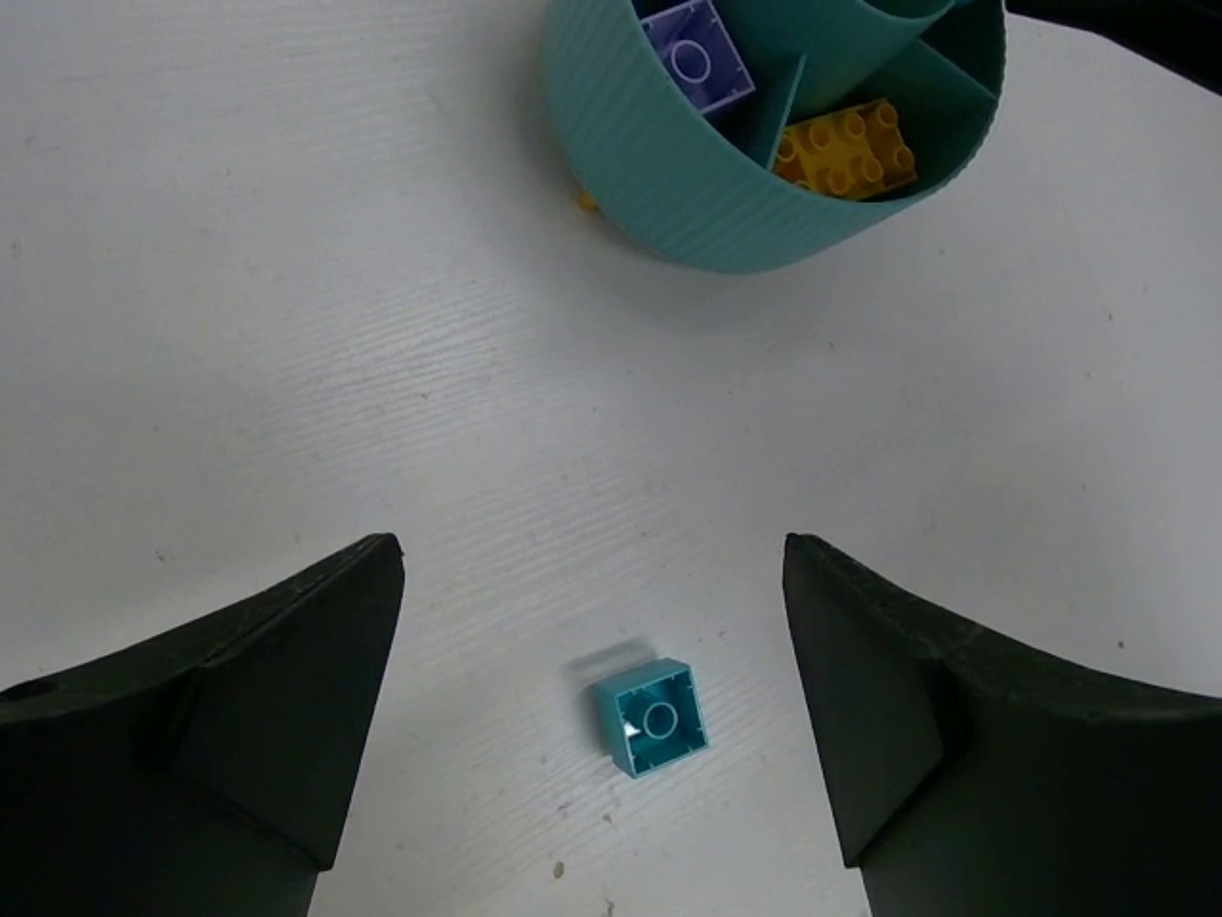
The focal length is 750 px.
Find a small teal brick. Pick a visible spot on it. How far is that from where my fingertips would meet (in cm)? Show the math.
Where the fingertips would meet: pixel (587, 550), depth ~ 14.9 cm
Small teal brick: pixel (652, 717), depth ~ 27.7 cm
Forward = object depth - fingertip depth = 27.7 - 14.9 = 12.8 cm
Right of the fingertips ~ 1.9 cm
Down from the fingertips ~ 7.6 cm
Straight-line distance = sqrt(forward**2 + right**2 + down**2) = sqrt(12.8**2 + 1.9**2 + 7.6**2) = 15.0 cm
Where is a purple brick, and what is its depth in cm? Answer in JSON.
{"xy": [690, 37], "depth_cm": 22.8}
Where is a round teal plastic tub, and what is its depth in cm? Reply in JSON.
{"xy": [669, 176], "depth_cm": 23.3}
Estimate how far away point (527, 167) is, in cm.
28.9
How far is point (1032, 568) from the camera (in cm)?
37.3
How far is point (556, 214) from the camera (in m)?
0.291
